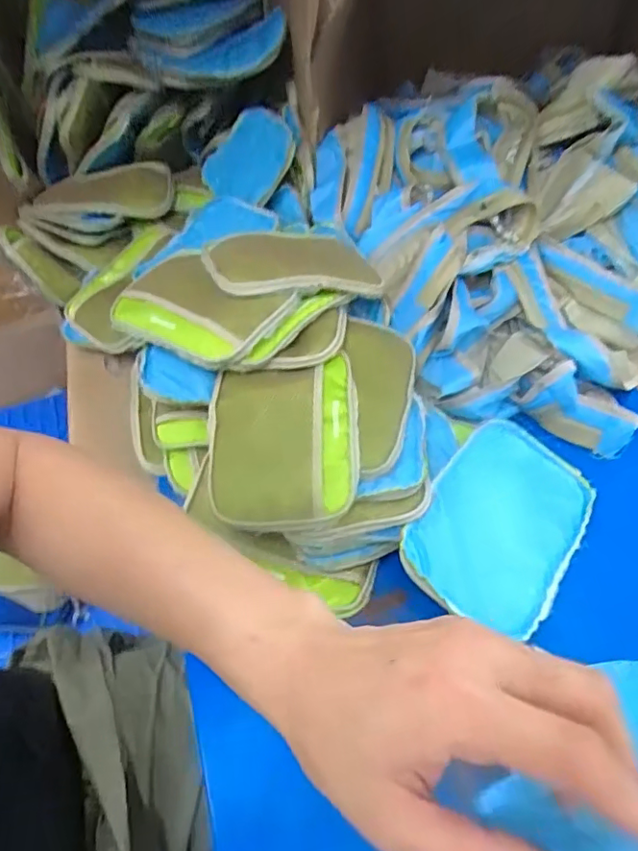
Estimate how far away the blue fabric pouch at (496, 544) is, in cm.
50.3
